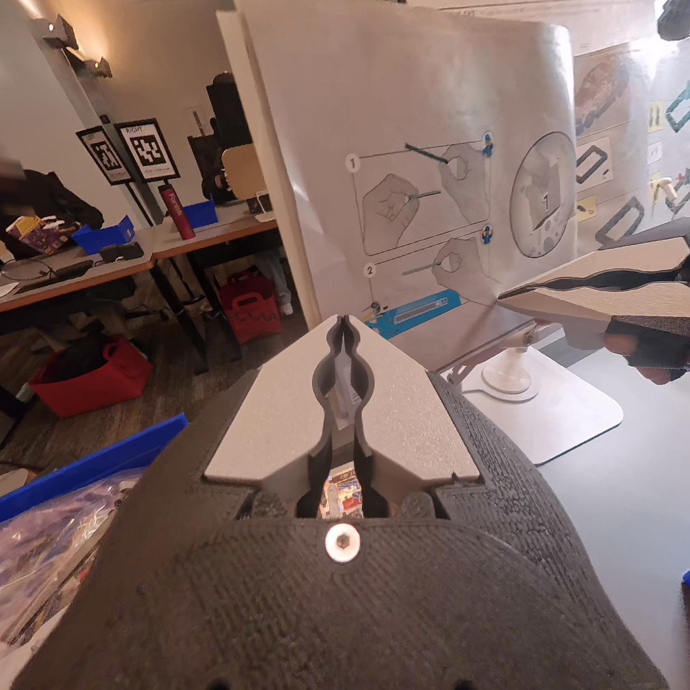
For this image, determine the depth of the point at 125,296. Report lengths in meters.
1.296
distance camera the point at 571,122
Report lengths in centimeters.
21.6
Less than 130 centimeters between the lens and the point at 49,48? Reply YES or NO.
NO
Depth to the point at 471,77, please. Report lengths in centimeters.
17.2
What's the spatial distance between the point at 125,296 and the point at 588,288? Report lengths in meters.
1.600
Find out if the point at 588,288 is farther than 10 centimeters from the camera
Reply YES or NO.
YES
